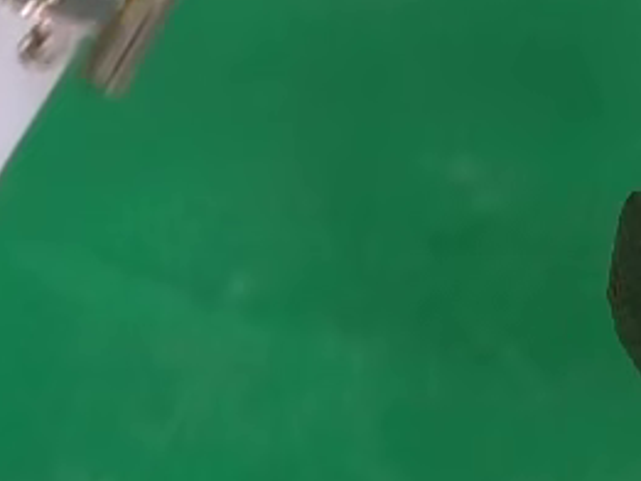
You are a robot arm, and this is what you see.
1. Point [534, 231] is less than 50 centimetres from camera, true?
yes
2. Point [268, 406] is less than 50 centimetres from camera, true?
yes
3. Point [99, 479] is less than 20 centimetres from camera, true?
no
4. Point [526, 406] is less than 10 centimetres from camera, true?
no
5. Point [374, 231] is less than 20 centimetres from camera, true?
no
